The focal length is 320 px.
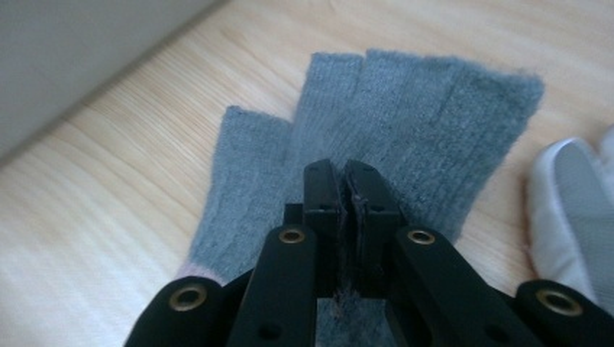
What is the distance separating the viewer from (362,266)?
0.243ft

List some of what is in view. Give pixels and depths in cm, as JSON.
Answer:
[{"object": "white glove", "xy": [572, 210], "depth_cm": 11.8}]

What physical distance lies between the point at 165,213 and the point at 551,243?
163 mm

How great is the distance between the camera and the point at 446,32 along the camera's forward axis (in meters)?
0.20

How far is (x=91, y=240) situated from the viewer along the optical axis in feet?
0.48

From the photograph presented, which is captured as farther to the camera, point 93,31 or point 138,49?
point 138,49

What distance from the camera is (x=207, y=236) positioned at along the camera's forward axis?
12.2cm

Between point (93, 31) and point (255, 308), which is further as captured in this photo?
point (93, 31)

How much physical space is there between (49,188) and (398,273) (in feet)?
0.58

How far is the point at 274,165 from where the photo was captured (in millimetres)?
125

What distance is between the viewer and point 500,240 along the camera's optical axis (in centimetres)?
13.7

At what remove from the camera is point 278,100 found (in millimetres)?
177

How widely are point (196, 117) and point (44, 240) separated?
0.09 m

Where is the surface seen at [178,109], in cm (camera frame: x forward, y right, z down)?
(17.9, -7.3, -3.7)

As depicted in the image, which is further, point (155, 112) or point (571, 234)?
point (155, 112)

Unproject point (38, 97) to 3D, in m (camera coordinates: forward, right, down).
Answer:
(0.160, -0.138, -0.039)

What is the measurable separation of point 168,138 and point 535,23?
0.756 feet

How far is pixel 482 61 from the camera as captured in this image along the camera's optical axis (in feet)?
0.60
